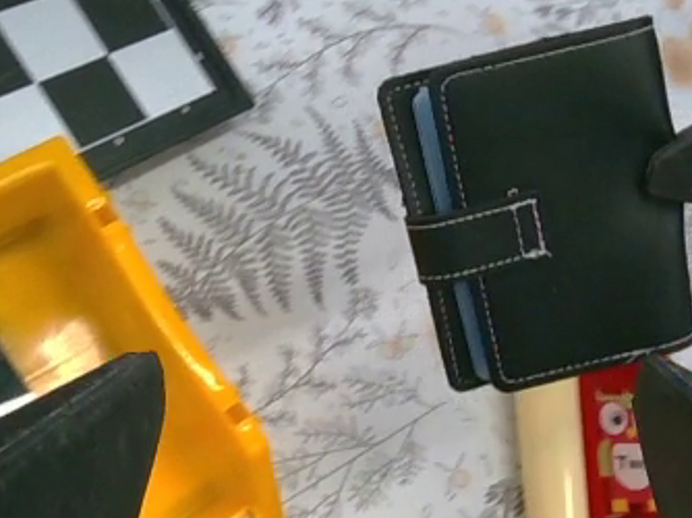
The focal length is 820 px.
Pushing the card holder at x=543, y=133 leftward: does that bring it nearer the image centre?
yes

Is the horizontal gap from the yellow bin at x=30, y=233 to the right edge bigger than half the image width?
yes

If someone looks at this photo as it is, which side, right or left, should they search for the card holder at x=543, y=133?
right

